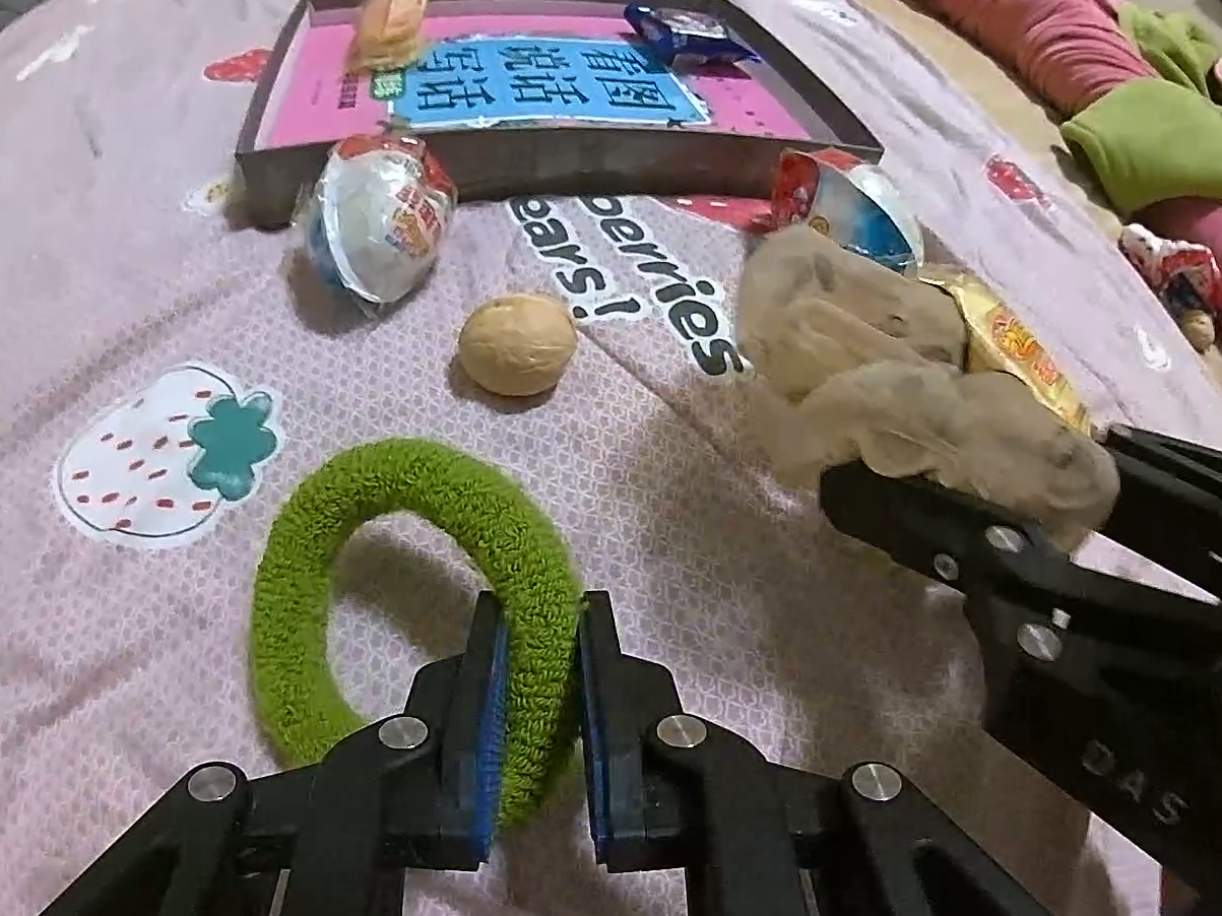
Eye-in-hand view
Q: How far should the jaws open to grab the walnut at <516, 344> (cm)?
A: 3.4
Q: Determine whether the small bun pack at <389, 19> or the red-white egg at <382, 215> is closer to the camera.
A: red-white egg
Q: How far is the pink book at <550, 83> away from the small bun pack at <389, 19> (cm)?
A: 10.6
